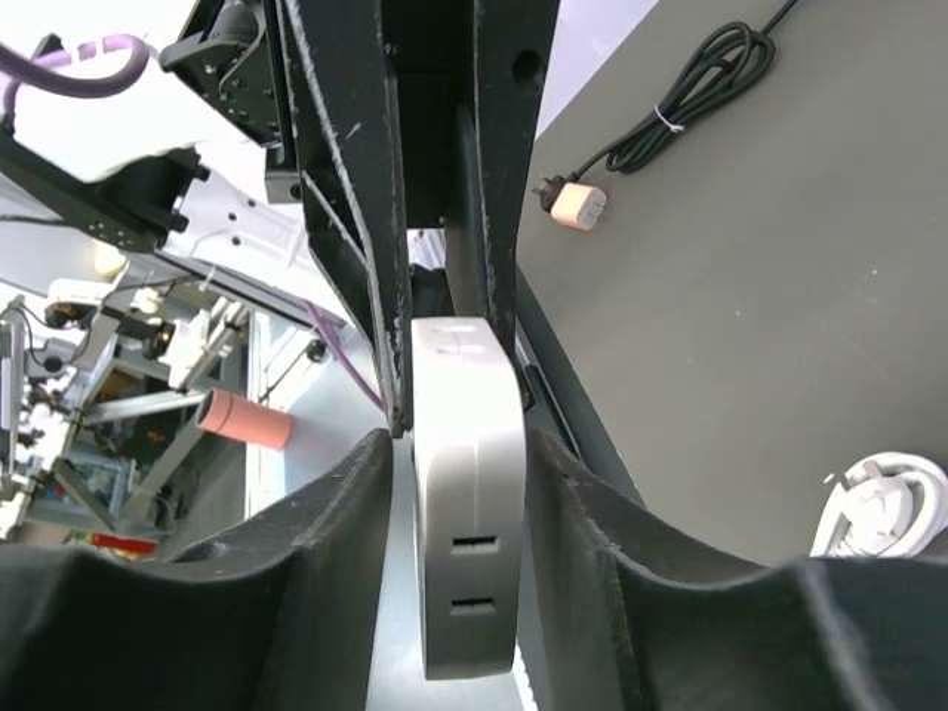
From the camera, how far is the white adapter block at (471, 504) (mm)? 92 mm
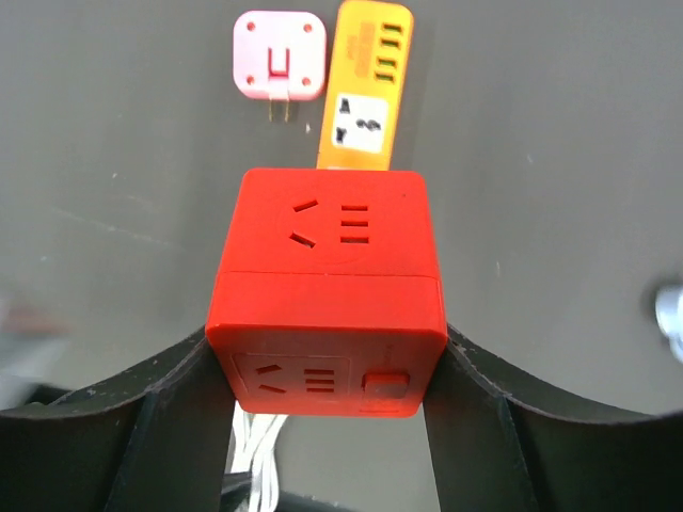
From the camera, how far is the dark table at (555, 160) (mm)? 313 mm
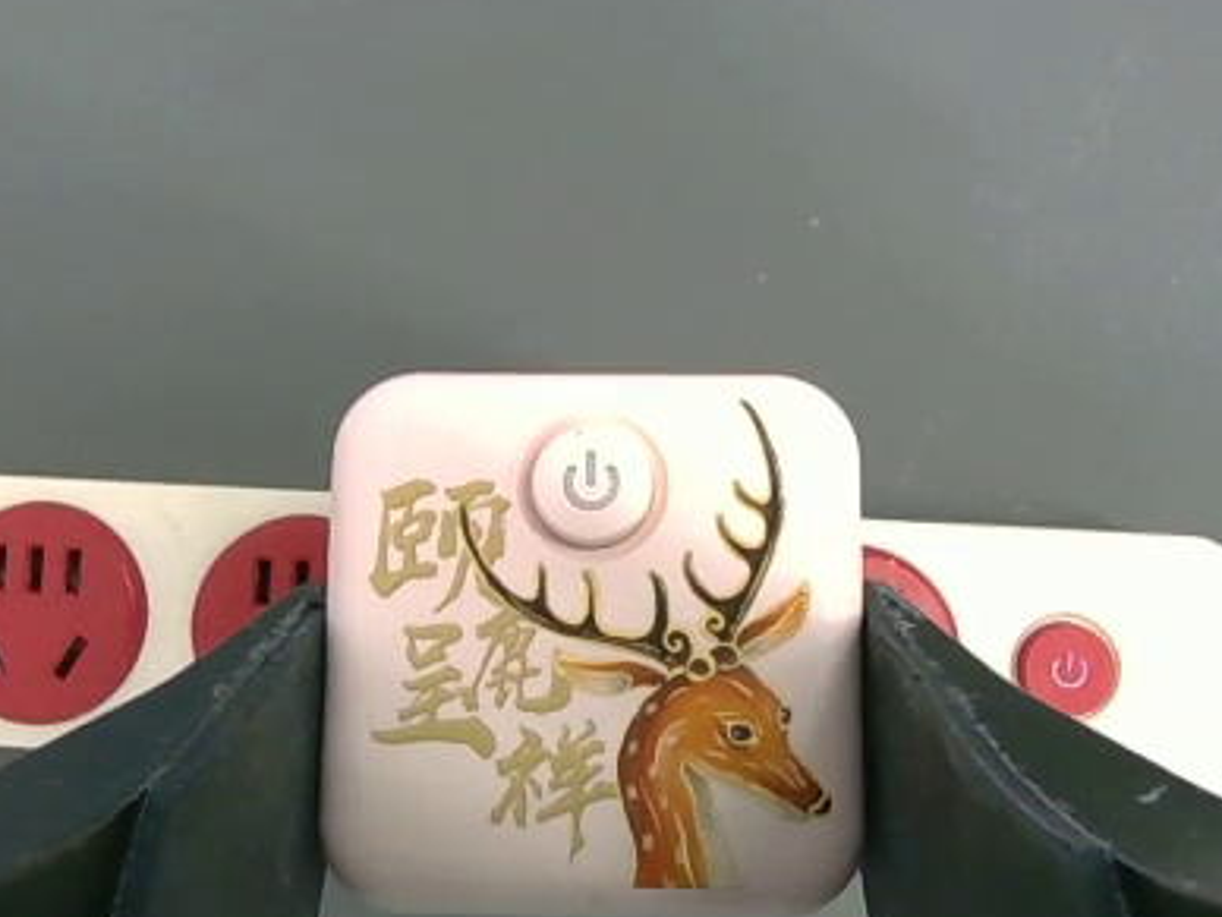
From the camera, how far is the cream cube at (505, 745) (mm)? 123 mm
